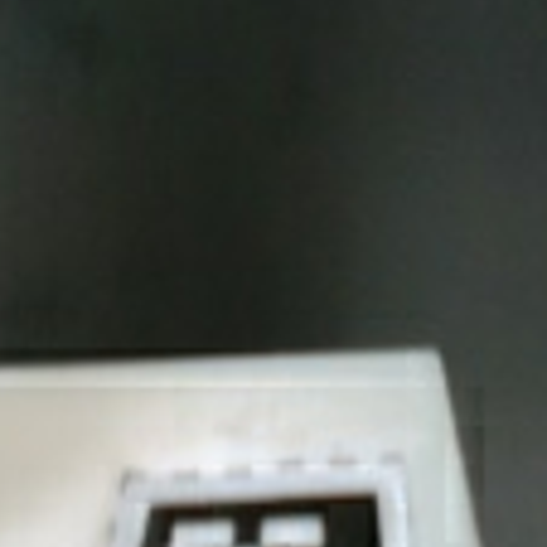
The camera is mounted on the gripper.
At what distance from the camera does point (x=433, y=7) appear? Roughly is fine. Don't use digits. thirteen centimetres
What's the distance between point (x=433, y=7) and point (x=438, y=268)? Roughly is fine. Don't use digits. three centimetres
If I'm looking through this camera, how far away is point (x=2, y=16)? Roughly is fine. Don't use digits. fourteen centimetres
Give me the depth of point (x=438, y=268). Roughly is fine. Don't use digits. fourteen centimetres
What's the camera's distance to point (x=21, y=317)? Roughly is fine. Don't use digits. fifteen centimetres
